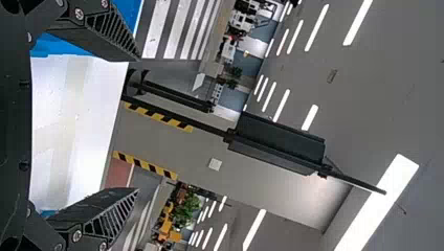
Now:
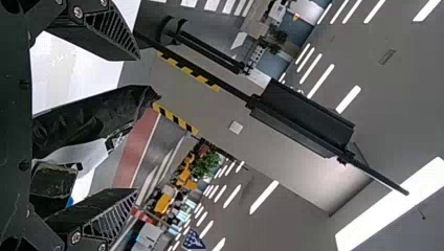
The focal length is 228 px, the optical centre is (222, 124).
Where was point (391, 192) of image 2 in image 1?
[371, 195]
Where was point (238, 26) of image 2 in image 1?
[196, 69]
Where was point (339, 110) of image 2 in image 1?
[305, 129]
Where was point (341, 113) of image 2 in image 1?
[308, 131]
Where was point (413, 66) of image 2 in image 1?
[354, 81]
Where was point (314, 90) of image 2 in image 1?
[277, 115]
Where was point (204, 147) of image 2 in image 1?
[182, 192]
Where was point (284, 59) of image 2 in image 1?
[243, 91]
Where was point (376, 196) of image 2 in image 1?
[359, 202]
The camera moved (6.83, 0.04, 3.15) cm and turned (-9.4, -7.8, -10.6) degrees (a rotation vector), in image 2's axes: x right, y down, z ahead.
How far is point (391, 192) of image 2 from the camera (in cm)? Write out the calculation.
Same point in image 1: (371, 195)
Lens distortion: small
Without the rotation = (371, 195) rotated by (9.4, 7.8, 10.6) degrees = (397, 191)
Shift in x = 397 - 391 = 6 px, too small to triangulate
Estimated depth ≈ 202.0 cm
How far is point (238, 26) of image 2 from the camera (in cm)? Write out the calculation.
Same point in image 1: (196, 69)
Lens distortion: small
Without the rotation = (196, 69) rotated by (9.4, 7.8, 10.6) degrees = (241, 27)
Shift in x = 241 - 238 = 3 px, too small to triangulate
Estimated depth ≈ 540.6 cm
